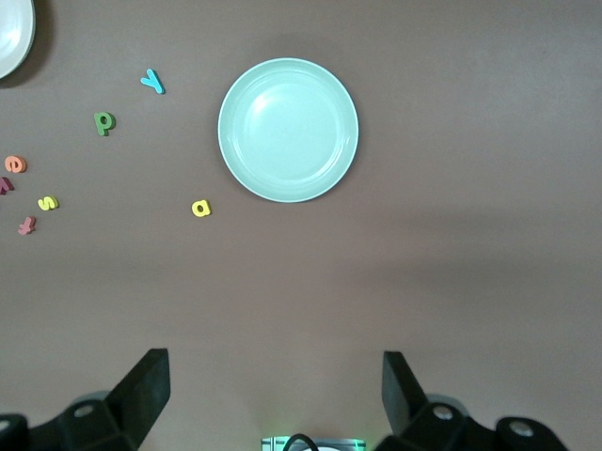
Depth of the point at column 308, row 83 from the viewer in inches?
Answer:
around 20.1 inches
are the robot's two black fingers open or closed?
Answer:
they're open, with a wide gap between them.
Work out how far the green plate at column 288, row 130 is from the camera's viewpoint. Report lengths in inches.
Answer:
around 20.9 inches
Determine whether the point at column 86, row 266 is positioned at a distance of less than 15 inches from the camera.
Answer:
no
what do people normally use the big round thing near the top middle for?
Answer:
serving or eating food
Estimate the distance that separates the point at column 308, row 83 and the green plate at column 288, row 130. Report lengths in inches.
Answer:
around 2.8 inches
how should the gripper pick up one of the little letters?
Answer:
pinch it gently by its sides
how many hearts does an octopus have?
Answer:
an octopus has three hearts.
